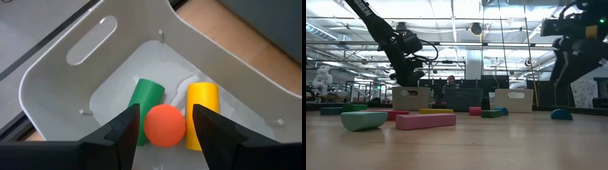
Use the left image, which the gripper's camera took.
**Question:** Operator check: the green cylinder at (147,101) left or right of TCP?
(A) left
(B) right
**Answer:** A

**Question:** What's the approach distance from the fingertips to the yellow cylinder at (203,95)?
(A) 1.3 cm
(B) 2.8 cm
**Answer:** B

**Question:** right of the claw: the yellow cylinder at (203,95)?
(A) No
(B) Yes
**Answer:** B

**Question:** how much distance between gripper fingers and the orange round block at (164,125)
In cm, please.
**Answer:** 0.9 cm

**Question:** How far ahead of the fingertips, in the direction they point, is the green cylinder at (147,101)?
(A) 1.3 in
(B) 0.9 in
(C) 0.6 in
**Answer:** A

